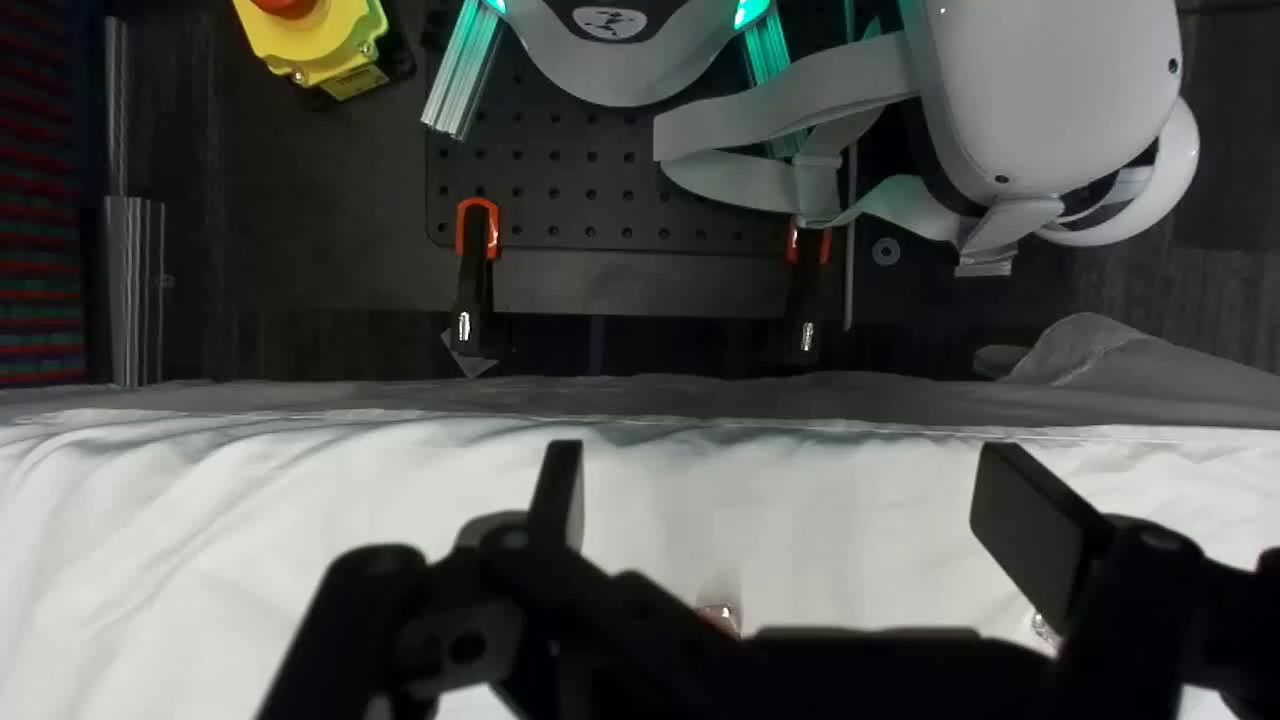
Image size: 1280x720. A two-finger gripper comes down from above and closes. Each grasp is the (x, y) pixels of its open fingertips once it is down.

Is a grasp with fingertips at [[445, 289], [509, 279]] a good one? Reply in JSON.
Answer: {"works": true}

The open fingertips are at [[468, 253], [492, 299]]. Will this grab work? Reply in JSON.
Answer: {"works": false, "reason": "too_narrow"}

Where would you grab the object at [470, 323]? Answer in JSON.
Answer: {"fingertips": [[450, 278], [504, 278]]}

